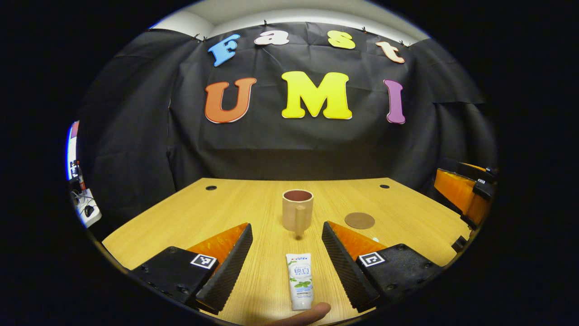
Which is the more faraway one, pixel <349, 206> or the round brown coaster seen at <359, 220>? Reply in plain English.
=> Probably pixel <349, 206>.
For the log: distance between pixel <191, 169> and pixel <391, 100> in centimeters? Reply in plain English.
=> roughly 115.7cm
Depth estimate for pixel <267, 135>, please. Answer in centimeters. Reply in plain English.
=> Close to 64.0cm.
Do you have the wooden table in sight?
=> Yes.
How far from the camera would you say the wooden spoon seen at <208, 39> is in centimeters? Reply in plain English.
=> No wooden spoon in view, so I can't say.
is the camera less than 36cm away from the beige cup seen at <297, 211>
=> Yes.
